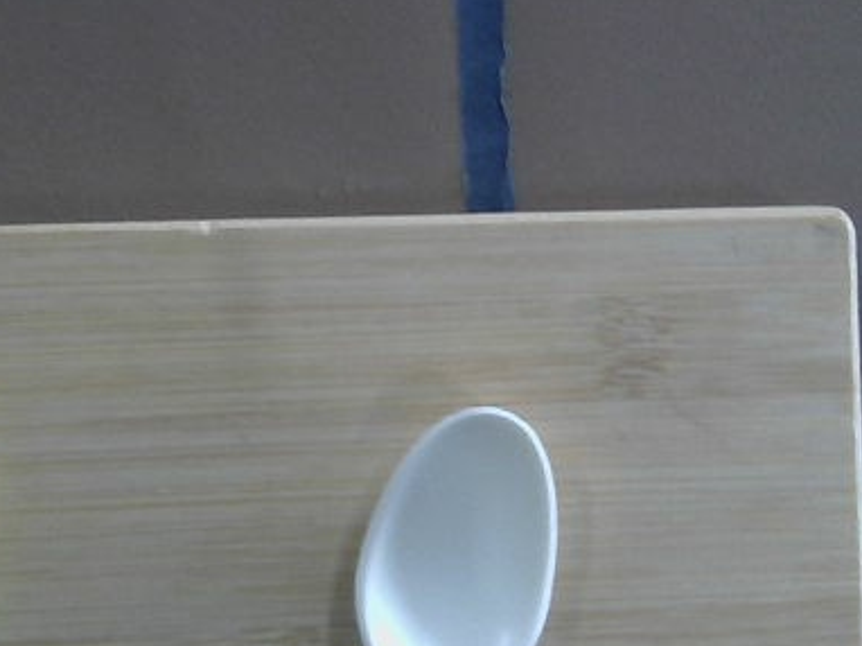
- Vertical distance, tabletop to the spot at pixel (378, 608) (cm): 1.9
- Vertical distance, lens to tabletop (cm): 20.2
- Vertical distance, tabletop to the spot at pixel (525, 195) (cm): 0.0
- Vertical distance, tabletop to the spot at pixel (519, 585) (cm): 1.8
